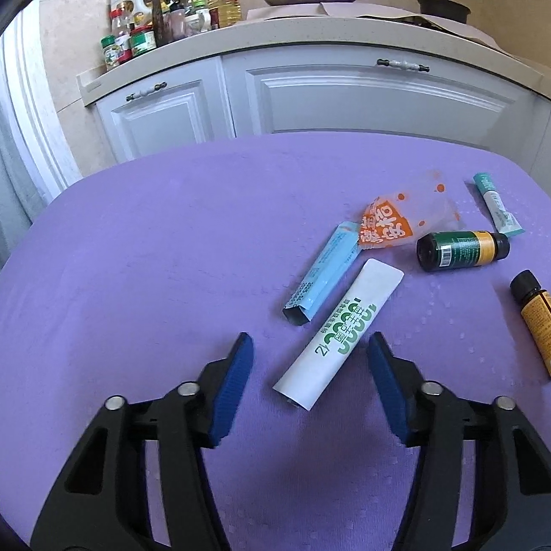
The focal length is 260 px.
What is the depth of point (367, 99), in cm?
48.5
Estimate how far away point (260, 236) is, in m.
0.17
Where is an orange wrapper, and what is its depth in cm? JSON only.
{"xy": [385, 224], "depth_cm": 16.1}
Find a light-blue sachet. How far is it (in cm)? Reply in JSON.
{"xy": [323, 273], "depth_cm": 13.7}
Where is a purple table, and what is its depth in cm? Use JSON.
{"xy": [140, 254], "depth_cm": 17.0}
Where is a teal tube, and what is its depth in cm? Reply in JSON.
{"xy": [497, 206], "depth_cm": 17.8}
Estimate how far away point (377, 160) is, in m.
0.24
